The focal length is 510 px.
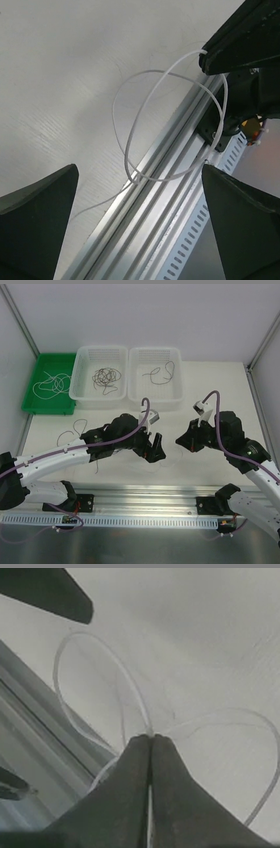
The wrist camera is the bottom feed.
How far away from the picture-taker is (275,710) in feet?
1.163

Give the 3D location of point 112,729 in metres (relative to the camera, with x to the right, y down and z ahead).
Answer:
(-0.022, 0.016, 0.413)

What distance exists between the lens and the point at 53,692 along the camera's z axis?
0.444m

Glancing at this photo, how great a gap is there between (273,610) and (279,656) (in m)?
0.034

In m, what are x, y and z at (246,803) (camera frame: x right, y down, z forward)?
(0.075, 0.067, 0.360)

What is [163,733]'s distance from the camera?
1.285 feet

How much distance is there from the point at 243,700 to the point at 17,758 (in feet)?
0.692

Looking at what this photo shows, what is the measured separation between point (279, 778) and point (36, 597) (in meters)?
0.209

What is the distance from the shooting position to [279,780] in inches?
13.82

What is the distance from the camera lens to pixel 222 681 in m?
0.373

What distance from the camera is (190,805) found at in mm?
92

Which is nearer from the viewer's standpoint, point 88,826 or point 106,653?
point 88,826

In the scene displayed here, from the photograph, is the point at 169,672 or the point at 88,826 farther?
the point at 169,672

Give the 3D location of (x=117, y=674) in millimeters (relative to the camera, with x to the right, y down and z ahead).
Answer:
(-18, -29, 415)

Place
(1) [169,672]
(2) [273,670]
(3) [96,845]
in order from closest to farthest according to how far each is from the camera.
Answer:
(3) [96,845], (2) [273,670], (1) [169,672]

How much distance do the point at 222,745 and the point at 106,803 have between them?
0.286 m

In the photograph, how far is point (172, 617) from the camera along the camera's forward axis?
1.298ft

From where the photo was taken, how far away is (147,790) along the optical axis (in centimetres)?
10.1

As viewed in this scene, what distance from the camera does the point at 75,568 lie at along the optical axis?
1.452ft

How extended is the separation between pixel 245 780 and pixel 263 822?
0.102ft

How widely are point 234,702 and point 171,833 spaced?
0.975ft

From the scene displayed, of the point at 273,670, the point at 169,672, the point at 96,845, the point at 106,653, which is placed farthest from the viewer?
the point at 106,653

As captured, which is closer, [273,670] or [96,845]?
[96,845]
